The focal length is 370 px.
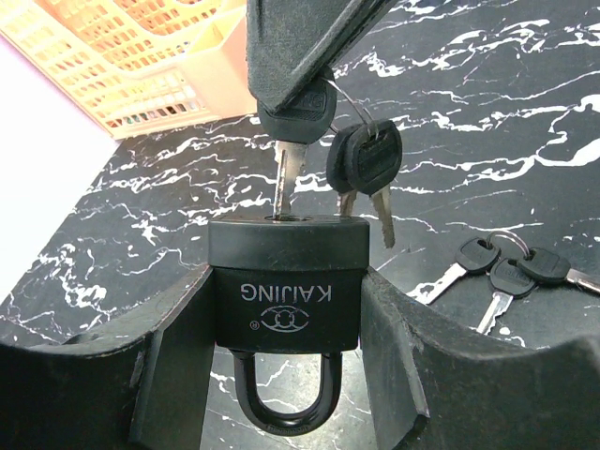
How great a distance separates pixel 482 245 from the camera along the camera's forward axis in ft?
0.732

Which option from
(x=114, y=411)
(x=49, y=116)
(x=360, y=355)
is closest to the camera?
(x=114, y=411)

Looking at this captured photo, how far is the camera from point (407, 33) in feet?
1.315

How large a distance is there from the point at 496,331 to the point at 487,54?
0.253m

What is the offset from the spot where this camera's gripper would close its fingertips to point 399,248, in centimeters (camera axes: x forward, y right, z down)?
(10.0, 7.4, -0.4)

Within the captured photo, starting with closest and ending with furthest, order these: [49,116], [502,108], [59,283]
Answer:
1. [502,108]
2. [59,283]
3. [49,116]

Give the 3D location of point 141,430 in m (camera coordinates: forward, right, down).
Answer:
(0.070, -0.029, 0.039)

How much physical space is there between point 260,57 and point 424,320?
0.291ft

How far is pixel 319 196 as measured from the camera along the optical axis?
12.37 inches

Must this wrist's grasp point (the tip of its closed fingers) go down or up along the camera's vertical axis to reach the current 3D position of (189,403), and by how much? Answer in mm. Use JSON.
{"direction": "down", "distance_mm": 30}

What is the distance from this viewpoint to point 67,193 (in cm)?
54.4

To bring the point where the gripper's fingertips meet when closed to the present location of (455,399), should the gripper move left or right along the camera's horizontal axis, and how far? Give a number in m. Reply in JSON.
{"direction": "right", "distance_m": 0.027}

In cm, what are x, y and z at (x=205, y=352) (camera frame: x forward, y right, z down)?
(11.8, -2.8, 4.0)

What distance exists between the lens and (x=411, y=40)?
1.274ft

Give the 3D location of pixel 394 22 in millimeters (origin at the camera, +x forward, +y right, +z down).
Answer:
(427, 119, -240)

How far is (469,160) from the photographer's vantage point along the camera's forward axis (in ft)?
0.870

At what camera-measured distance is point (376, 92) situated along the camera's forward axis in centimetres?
36.3

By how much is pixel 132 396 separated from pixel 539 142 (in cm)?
28.2

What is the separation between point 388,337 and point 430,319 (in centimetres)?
1.2

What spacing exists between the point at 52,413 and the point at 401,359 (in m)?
0.068

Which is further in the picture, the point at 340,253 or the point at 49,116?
the point at 49,116

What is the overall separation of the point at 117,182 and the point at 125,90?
12.7 centimetres

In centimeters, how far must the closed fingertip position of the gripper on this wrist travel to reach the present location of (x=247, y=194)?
22.2

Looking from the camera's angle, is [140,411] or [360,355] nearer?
[140,411]

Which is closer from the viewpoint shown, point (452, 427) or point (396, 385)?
point (452, 427)

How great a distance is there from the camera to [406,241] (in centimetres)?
25.0

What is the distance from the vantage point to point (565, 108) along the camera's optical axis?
0.833 ft
